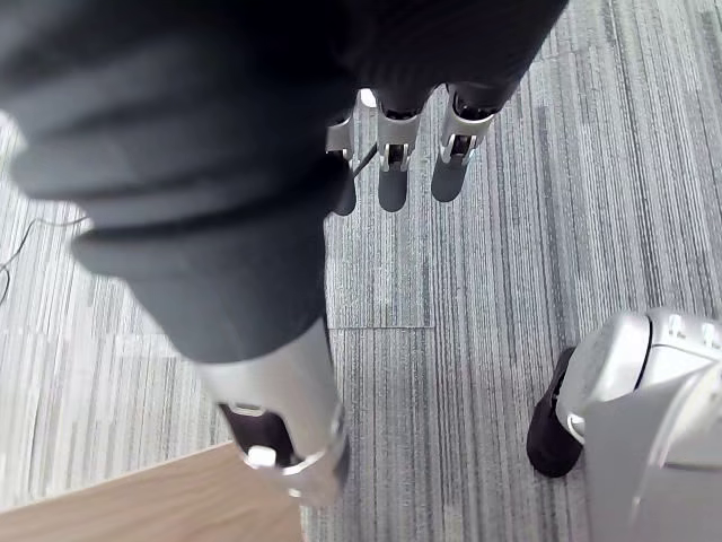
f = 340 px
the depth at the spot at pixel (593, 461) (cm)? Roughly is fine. 23
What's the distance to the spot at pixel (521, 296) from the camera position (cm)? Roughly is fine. 55
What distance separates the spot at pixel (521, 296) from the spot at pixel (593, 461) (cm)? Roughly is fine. 36
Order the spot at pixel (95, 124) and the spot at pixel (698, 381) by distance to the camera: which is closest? spot at pixel (95, 124)
